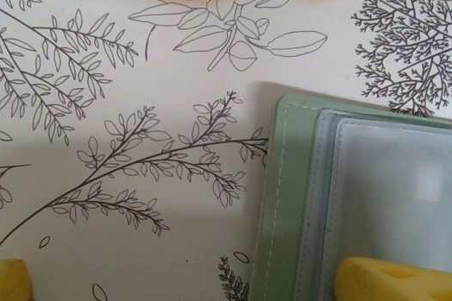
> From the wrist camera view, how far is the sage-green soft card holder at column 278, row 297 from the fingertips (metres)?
Looks like 0.026 metres.
